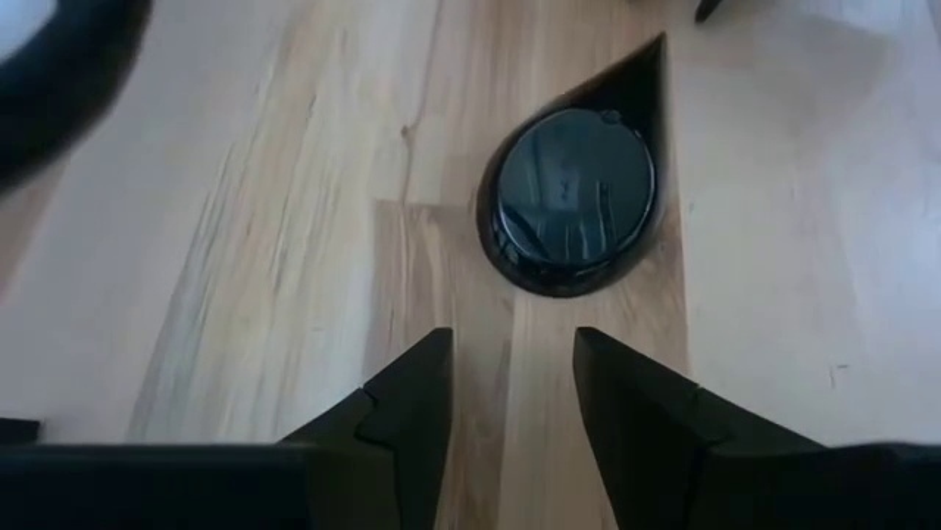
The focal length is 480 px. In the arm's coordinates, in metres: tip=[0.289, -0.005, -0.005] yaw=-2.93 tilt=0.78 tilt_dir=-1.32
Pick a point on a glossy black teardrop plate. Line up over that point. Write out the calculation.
Glossy black teardrop plate: at (553, 252)
Spot straight below the gripper: (516, 361)
Gap right in the picture ≈ 0.010 m
Gap up in the picture ≈ 0.028 m
Picture right, in the arm's axes = (cos(yaw), sin(yaw)) = (cos(-2.93), sin(-2.93)) = (-0.978, -0.210)
Picture up, in the arm's axes = (-sin(yaw), cos(yaw)) = (0.210, -0.978)
Move = gap right · picture right + gap up · picture up = 0.010 · (-0.978, -0.210) + 0.028 · (0.210, -0.978) = (-0.004, -0.029) m
Target = tip + move = (0.289, -0.005) + (-0.004, -0.029) = (0.285, -0.034) m
Length of the move = √((-0.004)² + (-0.029)²) = 0.029 m
Already lined up (within 0.02 m)? 0.029 ≥ 0.02, so no
